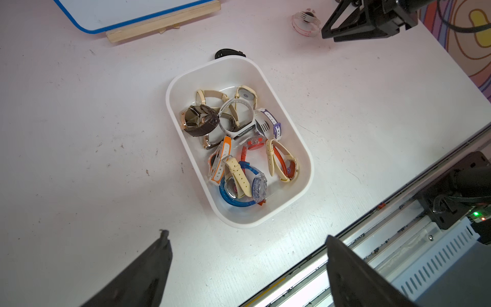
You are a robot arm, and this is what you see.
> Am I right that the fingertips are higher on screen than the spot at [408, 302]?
Yes
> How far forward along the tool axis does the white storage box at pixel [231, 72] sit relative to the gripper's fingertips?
28.2 cm
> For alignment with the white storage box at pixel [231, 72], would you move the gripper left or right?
Left
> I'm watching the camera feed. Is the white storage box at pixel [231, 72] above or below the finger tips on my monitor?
Above
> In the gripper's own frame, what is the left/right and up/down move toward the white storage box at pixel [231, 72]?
2.8 cm to the left; 6.7 cm up
